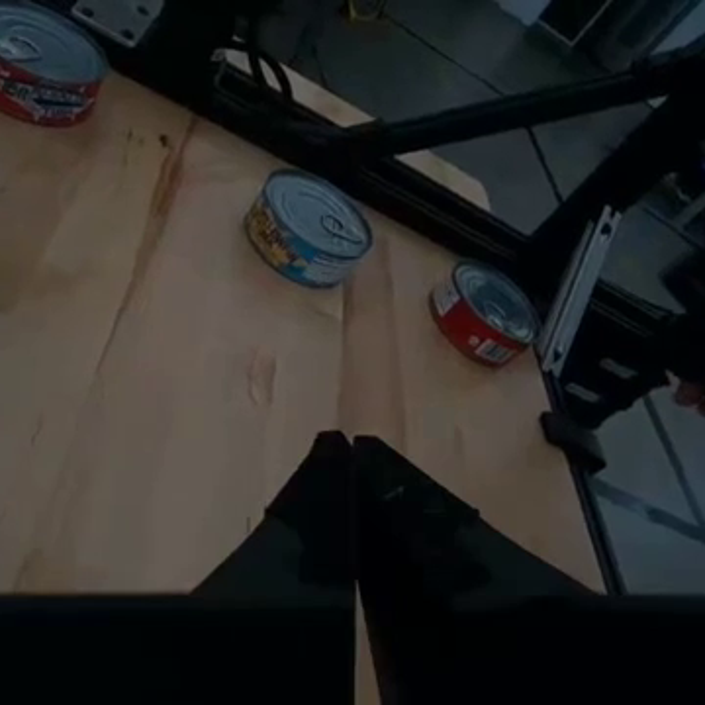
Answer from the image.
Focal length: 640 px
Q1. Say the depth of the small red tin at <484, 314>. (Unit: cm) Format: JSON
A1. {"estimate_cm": 47.1}

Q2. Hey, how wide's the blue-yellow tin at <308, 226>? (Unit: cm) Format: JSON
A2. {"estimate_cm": 7.9}

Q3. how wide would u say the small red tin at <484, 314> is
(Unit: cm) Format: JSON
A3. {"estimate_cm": 7.8}

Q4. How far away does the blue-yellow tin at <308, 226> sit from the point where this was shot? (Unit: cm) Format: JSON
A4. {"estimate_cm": 42.0}

